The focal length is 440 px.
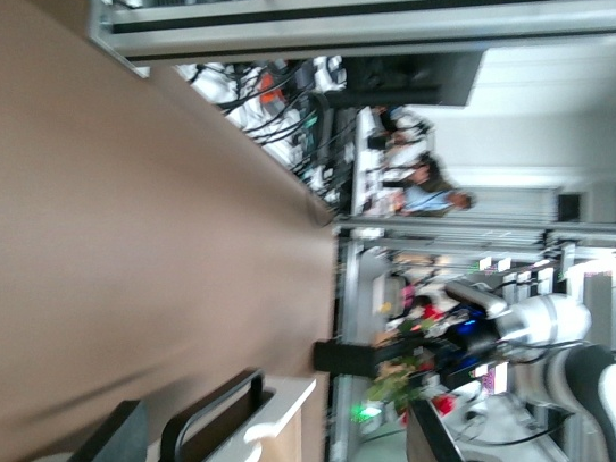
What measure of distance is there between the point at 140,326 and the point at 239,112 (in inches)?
15.39

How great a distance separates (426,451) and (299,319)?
106.6cm

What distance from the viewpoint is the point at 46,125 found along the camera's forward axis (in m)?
0.355

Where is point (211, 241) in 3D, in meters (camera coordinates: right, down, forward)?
(-0.143, 0.016, 0.656)

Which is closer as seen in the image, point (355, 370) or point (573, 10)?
point (573, 10)

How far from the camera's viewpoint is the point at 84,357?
15.98 inches

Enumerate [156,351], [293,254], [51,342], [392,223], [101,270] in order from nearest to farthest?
[51,342] → [101,270] → [156,351] → [293,254] → [392,223]

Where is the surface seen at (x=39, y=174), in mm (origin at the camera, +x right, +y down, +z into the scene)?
(-215, -45, 350)

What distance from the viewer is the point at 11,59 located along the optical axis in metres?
0.324

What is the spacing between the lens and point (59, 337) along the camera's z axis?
0.376 metres

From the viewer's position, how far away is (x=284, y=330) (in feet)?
3.385

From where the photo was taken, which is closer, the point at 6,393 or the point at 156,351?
the point at 6,393

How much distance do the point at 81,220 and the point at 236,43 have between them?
0.212 meters

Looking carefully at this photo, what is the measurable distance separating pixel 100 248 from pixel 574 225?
1.429 meters

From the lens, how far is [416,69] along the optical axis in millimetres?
1016

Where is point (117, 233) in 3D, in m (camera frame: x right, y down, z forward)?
(-0.194, 0.003, 0.447)

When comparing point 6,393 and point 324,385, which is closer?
point 6,393

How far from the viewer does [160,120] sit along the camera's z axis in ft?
1.676

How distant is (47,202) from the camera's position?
1.176ft

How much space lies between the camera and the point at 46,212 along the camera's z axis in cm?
35.7

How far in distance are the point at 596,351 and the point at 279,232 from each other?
617mm

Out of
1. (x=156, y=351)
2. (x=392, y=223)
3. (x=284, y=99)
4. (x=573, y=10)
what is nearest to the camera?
(x=573, y=10)

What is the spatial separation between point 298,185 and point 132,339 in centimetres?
69.2
